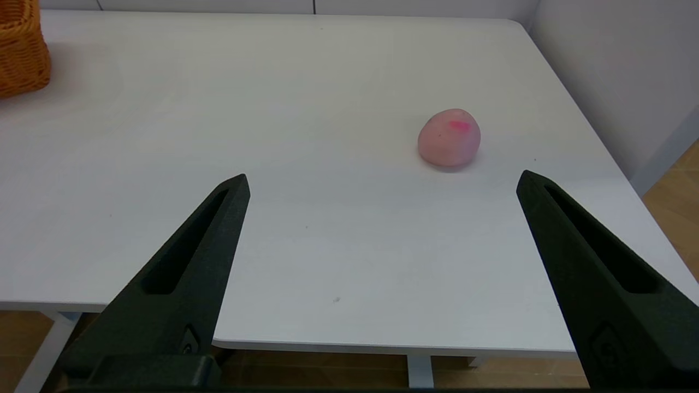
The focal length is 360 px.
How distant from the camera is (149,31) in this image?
0.516 metres

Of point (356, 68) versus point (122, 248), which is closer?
point (122, 248)

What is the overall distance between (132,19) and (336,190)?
48.9 cm

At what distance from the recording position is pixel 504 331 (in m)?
0.234

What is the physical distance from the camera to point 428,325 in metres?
0.235

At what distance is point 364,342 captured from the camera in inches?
8.91

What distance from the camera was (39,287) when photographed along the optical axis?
24.0cm

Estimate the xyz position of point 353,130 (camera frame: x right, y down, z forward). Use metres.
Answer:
(0.037, -0.082, 0.373)

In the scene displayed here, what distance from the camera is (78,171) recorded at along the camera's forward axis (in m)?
0.316

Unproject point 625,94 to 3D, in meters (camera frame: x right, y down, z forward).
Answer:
(0.336, -0.125, 0.363)

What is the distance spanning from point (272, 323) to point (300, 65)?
35.1 cm

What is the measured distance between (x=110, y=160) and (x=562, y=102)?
1.739 feet

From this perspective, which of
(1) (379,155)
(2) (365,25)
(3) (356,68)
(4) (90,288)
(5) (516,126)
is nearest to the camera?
(4) (90,288)

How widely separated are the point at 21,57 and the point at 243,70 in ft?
0.821

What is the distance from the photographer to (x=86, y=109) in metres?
0.380

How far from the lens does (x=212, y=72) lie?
0.443 metres

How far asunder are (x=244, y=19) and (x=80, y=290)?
1.601 feet

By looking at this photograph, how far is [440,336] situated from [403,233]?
0.087 m

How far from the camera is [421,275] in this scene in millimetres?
261

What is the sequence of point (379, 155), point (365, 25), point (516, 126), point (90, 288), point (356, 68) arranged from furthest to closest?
point (365, 25), point (356, 68), point (516, 126), point (379, 155), point (90, 288)

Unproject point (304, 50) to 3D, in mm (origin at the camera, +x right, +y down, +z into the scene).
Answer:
(-18, -223, 491)

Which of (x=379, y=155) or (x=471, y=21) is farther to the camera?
(x=471, y=21)

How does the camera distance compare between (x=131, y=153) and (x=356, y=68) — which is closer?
(x=131, y=153)
